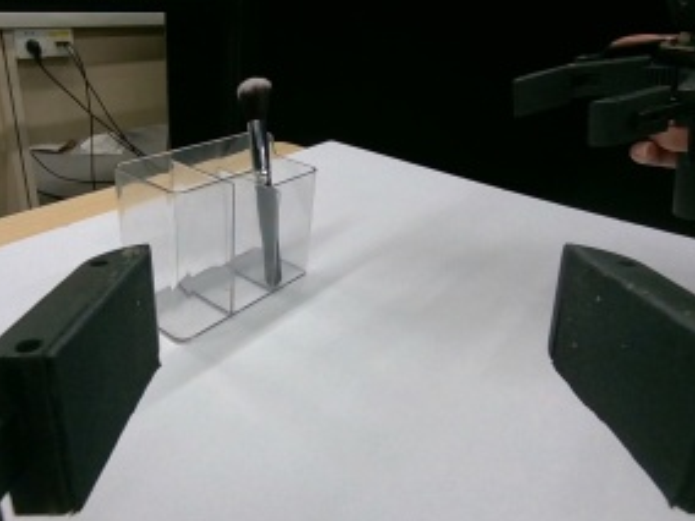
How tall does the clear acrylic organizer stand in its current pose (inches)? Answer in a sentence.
As it sits, the clear acrylic organizer is 4 inches tall.
